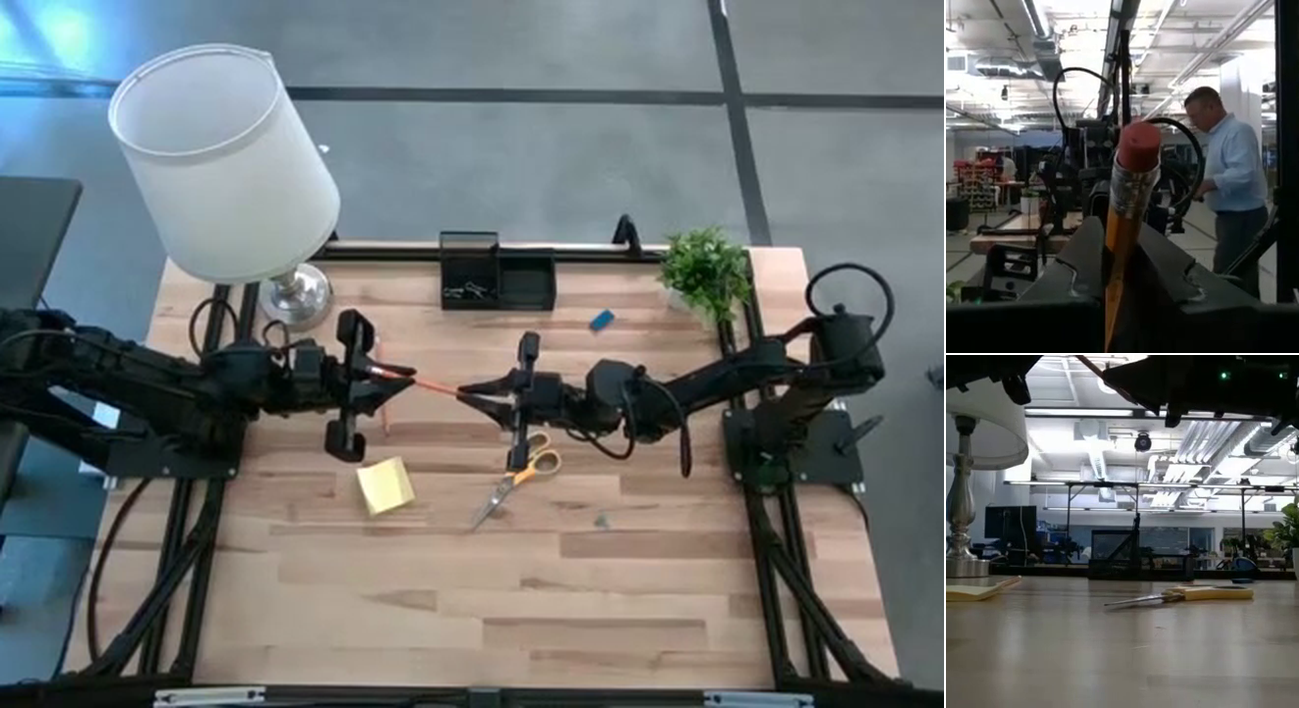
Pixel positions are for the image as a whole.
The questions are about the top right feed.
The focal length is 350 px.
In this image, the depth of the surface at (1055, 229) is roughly 168.1 centimeters.
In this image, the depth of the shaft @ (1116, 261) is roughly 7.5 centimeters.
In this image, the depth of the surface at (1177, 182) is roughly 34.2 centimeters.
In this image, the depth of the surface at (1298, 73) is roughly 62.2 centimeters.
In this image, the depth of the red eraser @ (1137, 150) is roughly 6.4 centimeters.
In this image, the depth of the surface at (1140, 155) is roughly 6.5 centimeters.
